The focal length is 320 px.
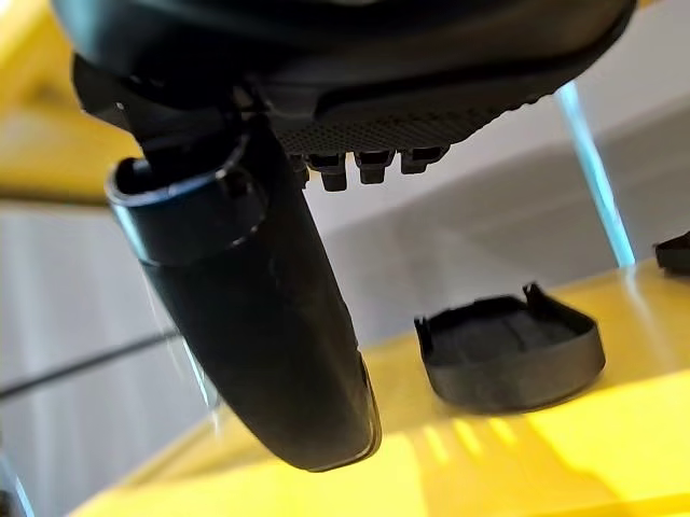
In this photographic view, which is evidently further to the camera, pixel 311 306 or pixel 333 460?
pixel 333 460

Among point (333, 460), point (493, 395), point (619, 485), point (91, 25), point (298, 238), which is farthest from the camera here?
point (493, 395)

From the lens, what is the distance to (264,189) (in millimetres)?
60

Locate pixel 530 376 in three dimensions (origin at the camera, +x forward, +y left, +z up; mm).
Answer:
(217, -124, -71)

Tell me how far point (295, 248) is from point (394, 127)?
0.117 feet

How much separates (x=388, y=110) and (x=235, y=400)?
74 millimetres

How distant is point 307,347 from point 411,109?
0.055 meters

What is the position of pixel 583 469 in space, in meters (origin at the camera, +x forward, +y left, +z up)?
(0.173, -0.128, -0.107)

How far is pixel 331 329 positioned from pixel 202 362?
0.031 metres

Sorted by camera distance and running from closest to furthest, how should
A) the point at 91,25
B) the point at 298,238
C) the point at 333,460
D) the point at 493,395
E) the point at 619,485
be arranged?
the point at 91,25
the point at 298,238
the point at 333,460
the point at 619,485
the point at 493,395

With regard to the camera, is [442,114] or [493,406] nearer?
[442,114]

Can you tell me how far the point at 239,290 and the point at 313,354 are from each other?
0.079 feet

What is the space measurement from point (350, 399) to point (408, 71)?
3.03 inches

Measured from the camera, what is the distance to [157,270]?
2.43 inches

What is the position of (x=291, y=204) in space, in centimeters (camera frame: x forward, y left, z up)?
(6.5, 1.0, 1.3)

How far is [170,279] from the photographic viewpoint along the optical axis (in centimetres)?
6.2

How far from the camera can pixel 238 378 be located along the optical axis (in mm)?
75

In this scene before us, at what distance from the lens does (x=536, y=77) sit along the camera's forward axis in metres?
0.053

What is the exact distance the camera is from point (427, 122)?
7.3cm

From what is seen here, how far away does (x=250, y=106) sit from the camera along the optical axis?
0.058 meters

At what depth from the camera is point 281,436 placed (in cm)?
8.6

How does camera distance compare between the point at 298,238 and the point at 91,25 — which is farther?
the point at 298,238

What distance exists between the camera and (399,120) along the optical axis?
7.0 centimetres
